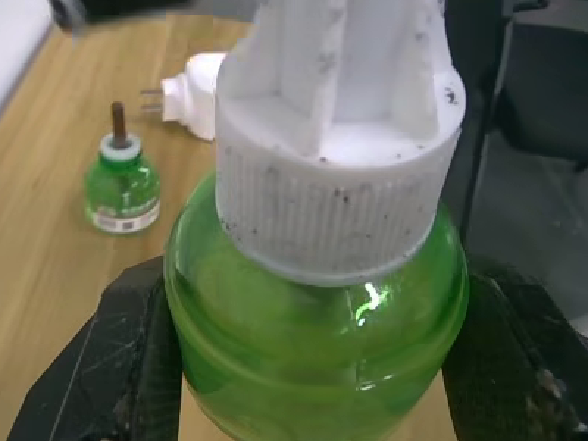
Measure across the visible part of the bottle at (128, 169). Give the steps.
True span: about 3.6 cm
Edge pixels: (90, 169), (153, 169)
Span in pixels = 153 - 90 = 63 px
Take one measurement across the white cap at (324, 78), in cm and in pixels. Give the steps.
True span: about 2.4 cm
Edge pixels: (219, 77), (459, 80)
Span in pixels = sqrt((459 - 219)^2 + (80 - 77)^2) = 240 px
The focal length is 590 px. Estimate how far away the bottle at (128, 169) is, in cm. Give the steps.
Distance from the camera = focal length * true span / span in pixels = 590 * 3.6 / 63 = 33.7 cm
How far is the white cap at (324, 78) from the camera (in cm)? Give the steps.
Distance from the camera = focal length * true span / span in pixels = 590 * 2.4 / 240 = 5.9 cm
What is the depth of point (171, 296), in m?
0.076
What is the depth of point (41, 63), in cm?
48.0
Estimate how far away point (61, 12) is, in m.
0.068
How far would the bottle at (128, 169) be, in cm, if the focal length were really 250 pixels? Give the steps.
Distance from the camera = focal length * true span / span in pixels = 250 * 3.6 / 63 = 14.3 cm
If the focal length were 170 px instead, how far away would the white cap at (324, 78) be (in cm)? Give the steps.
Distance from the camera = focal length * true span / span in pixels = 170 * 2.4 / 240 = 1.7 cm
